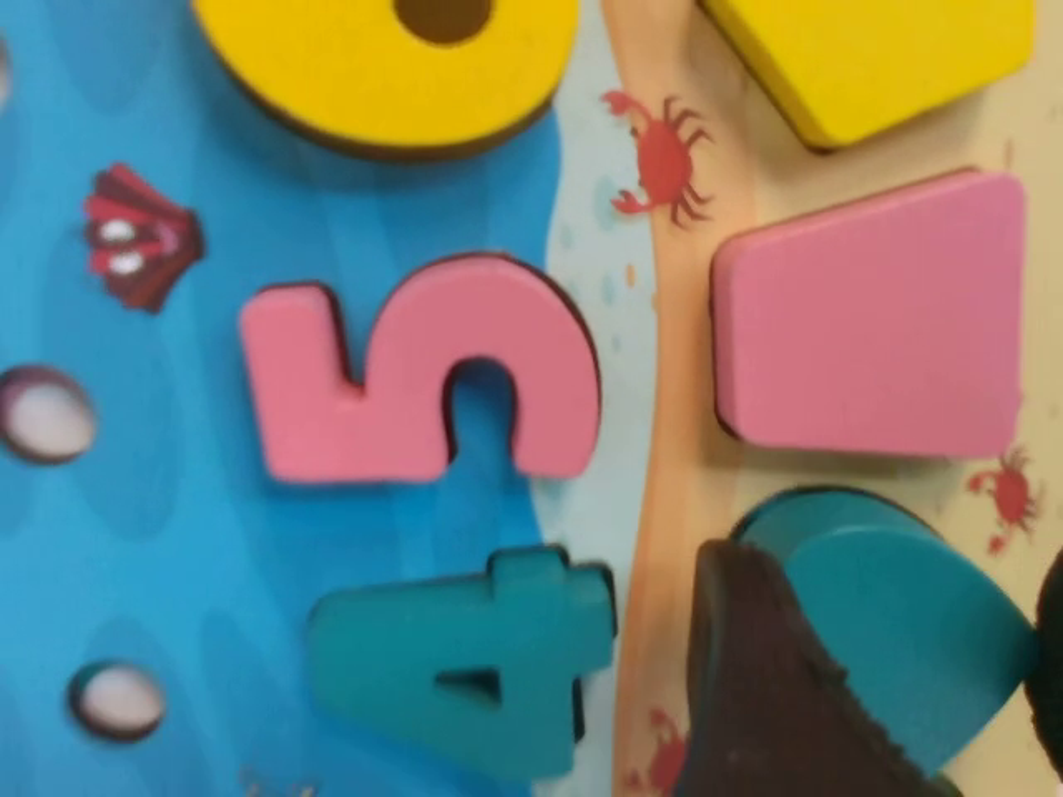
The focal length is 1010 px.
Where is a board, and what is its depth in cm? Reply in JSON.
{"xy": [201, 550], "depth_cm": 12.1}
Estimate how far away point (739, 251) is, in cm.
10.7
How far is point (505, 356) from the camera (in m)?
0.11
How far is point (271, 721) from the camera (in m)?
0.13
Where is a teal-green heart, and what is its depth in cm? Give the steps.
Pixel: (906, 623)
Edge pixels: (788, 492), (994, 715)
Apparent size = √((994 - 788)² + (715 - 492)²) = 304 px
Real size ≈ 3.5 cm
Distance = focal length × real size / apparent size = 1010 × 3.5 / 304 = 11.6 cm
